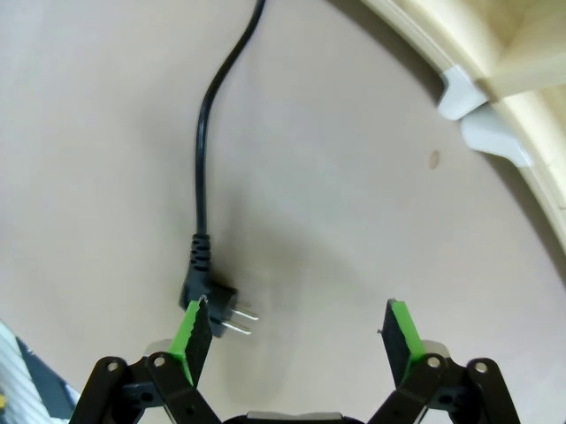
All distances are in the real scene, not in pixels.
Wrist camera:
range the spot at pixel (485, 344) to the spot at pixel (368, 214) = 20.0 cm
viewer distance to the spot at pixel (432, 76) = 23.3 cm
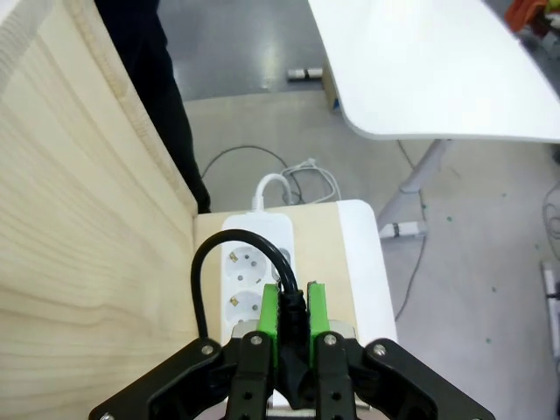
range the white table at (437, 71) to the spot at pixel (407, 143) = 102.2 cm
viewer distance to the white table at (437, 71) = 52.0 cm
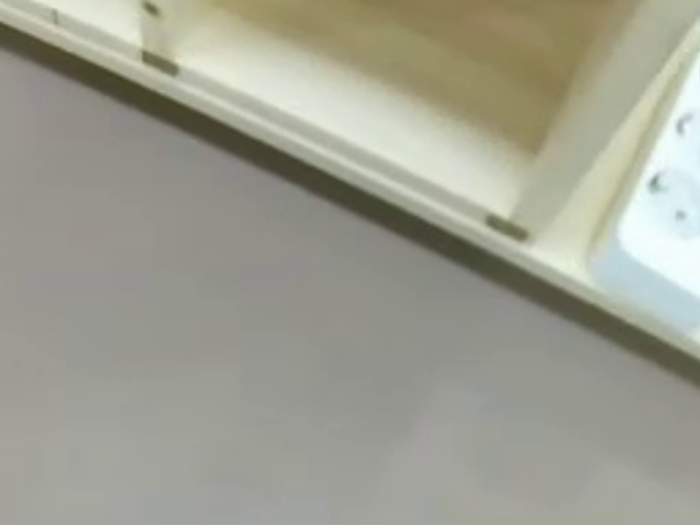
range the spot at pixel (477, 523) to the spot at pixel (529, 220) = 15.3 cm
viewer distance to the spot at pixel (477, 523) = 47.7 cm
